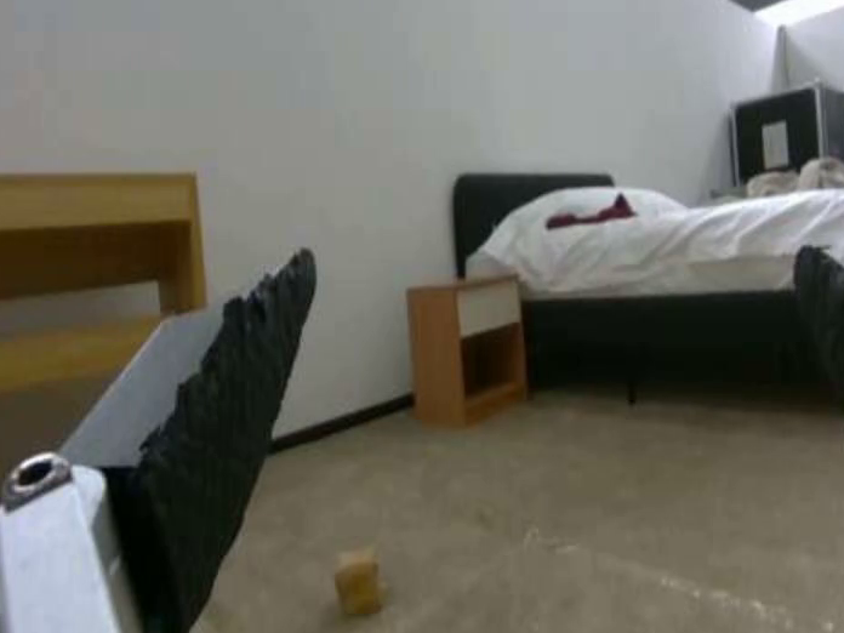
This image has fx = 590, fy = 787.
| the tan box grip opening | 9 cm |
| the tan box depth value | 117 cm |
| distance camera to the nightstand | 249 cm |
